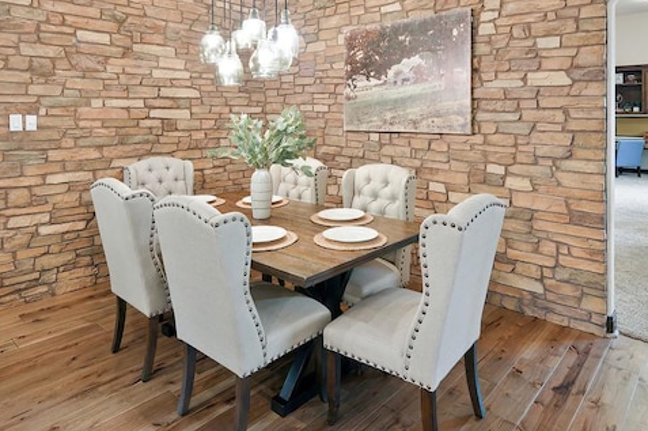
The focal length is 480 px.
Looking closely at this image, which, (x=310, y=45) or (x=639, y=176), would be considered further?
(x=639, y=176)

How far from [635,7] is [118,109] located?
32.2 ft

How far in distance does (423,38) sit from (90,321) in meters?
3.14

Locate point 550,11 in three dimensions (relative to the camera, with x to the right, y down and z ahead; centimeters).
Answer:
(141, -126, 299)

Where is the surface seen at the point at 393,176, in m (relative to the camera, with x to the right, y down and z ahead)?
(0.45, -0.25, 3.12)

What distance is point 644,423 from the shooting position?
206cm

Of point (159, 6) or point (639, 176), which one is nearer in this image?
point (159, 6)

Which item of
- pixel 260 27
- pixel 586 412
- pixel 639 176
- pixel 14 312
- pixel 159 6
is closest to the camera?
pixel 586 412

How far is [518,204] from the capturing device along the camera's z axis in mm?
3270

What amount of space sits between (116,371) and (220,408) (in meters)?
0.73

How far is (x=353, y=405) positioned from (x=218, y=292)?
0.96 metres

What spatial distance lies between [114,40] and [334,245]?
9.35 ft

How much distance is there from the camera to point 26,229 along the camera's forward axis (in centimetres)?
358

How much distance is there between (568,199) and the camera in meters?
3.03

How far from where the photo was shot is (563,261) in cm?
309

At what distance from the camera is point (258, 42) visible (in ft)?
8.62

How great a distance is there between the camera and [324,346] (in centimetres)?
208

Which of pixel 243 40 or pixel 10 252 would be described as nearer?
pixel 243 40

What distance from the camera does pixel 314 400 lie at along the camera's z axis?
2.32 metres

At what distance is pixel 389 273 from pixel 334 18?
8.71ft

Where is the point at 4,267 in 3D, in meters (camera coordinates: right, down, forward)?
(-2.29, 0.37, 3.50)

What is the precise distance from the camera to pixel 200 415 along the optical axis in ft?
7.28

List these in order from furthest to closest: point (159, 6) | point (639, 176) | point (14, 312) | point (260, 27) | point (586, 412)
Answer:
point (639, 176) > point (159, 6) > point (14, 312) > point (260, 27) > point (586, 412)
